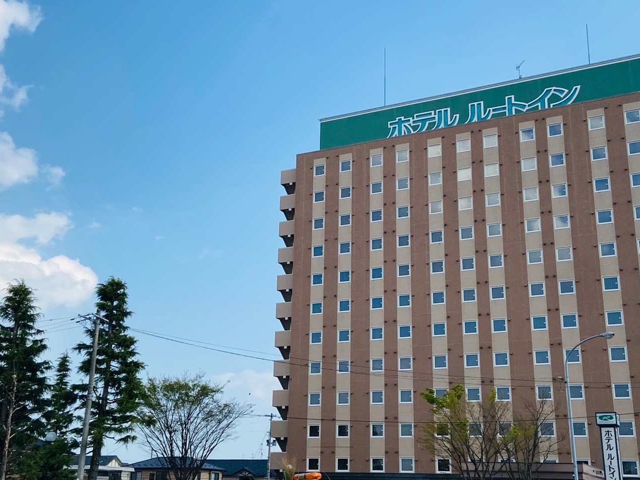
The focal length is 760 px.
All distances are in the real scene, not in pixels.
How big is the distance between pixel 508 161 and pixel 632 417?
23.5m

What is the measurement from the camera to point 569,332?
60.0 meters

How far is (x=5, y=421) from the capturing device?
4406 centimetres

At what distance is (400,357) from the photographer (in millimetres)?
65600

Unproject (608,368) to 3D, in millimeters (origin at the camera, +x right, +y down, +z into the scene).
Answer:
(22000, 9827, 57991)

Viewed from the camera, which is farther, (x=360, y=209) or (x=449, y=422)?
(x=360, y=209)

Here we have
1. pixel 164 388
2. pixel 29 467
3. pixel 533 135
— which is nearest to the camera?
pixel 29 467

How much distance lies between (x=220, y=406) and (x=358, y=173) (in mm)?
27159

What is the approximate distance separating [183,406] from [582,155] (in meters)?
38.4

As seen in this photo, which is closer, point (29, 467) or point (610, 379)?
point (29, 467)

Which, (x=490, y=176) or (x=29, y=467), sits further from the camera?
(x=490, y=176)

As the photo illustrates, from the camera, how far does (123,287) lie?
159ft

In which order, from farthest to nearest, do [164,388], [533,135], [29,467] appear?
[533,135], [164,388], [29,467]

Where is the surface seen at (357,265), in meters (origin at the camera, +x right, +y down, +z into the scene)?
(3.47, 2.32, 69.77)

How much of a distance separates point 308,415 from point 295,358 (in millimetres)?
5305

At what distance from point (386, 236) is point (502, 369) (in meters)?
16.0

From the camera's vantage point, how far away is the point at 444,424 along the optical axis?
51.0 metres

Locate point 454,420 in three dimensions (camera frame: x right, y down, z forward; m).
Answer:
(9.02, 12.11, 50.99)

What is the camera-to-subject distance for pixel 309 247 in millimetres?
72496

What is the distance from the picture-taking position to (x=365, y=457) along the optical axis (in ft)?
211

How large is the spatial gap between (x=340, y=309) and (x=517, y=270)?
1621cm

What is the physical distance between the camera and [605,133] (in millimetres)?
63689

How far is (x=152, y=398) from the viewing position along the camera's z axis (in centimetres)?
5522
